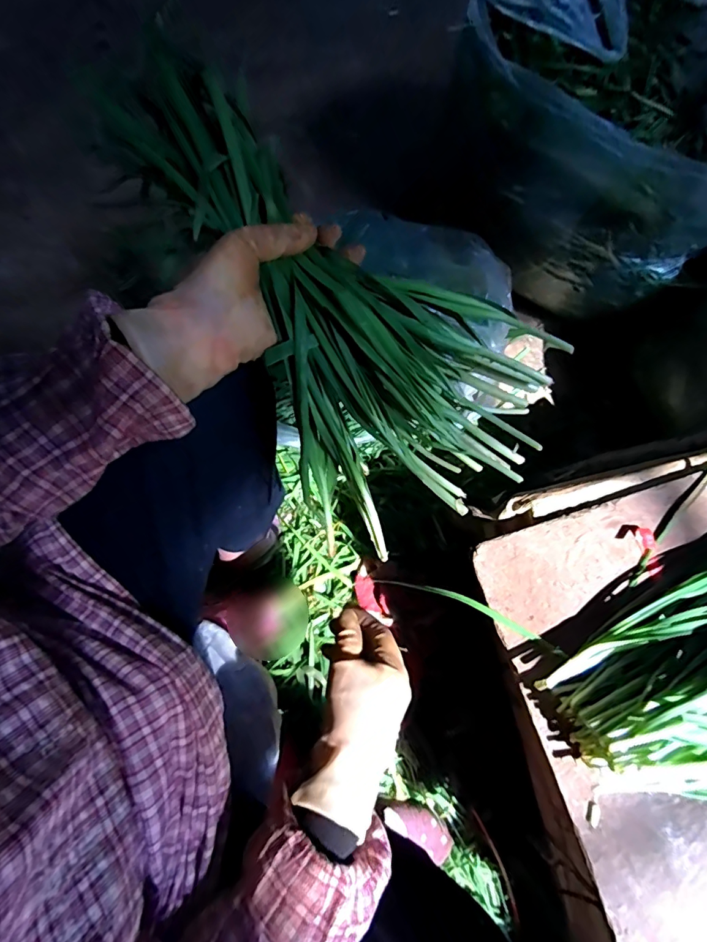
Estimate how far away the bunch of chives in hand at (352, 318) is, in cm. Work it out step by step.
Opposite edges: (103, 112), (538, 444)
Actual size ≈ 42.9 cm
Apparent size = √((538 − 103)² + (444 − 112)²) = 547 px
Focal length ≈ 430 px
Distance = focal length × actual size ÷ apparent size = 430 × 42.9 ÷ 547 = 33.7 cm
